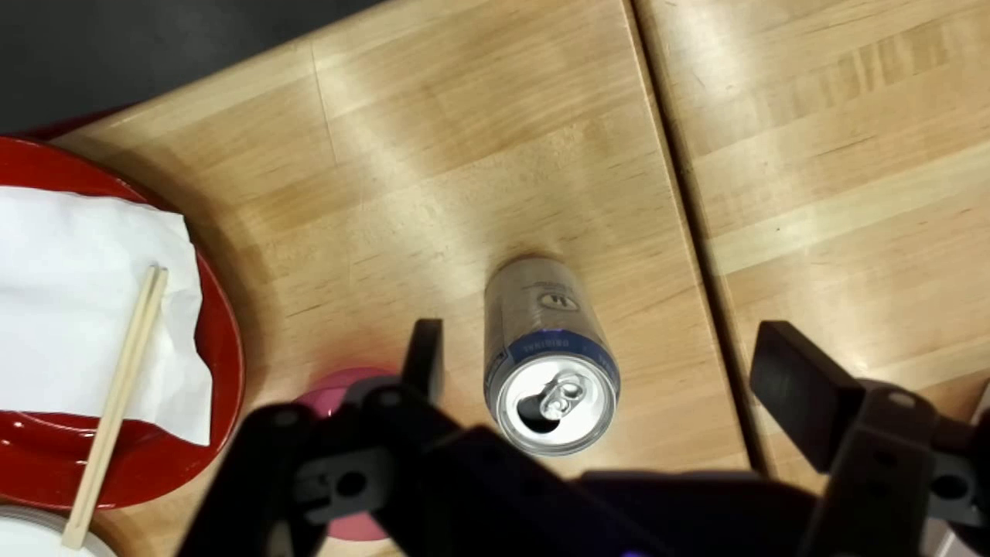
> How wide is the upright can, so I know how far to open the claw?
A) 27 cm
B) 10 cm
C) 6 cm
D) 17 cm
C) 6 cm
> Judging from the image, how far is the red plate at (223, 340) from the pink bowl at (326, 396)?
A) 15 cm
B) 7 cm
B) 7 cm
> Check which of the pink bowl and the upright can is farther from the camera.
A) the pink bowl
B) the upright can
A) the pink bowl
